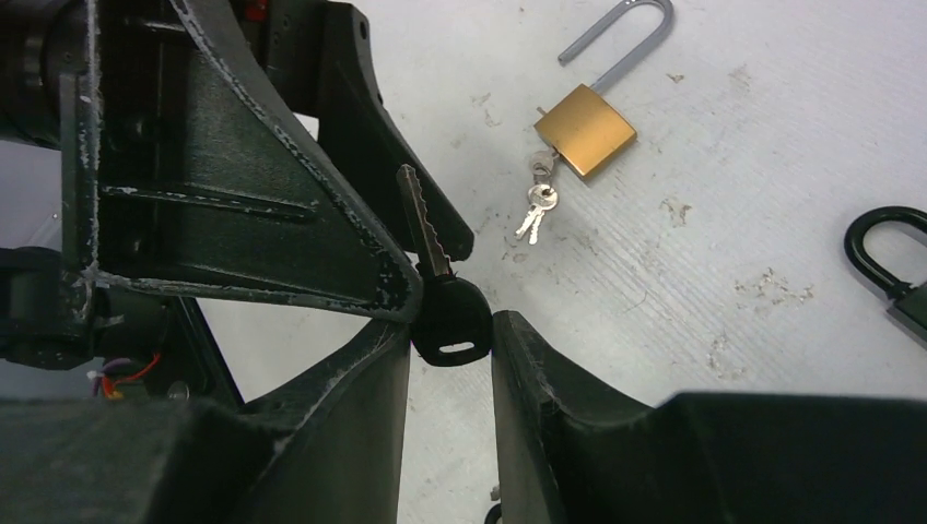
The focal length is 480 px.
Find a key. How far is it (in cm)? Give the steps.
Position in the image: (542, 193)
Opposite edges: (523, 237), (548, 185)
Apparent size = √((548 - 523)² + (237 - 185)²) = 58 px
Actual size ≈ 4.1 cm
Distance from the camera = focal length · actual size / apparent size = 480 · 4.1 / 58 = 33.9 cm
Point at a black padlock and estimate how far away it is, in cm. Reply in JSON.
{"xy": [905, 295], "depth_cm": 22.7}
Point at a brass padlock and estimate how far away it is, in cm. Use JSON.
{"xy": [581, 128], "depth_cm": 32.3}
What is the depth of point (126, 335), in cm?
42.2
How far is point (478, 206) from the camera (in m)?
0.36
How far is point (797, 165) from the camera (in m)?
0.28
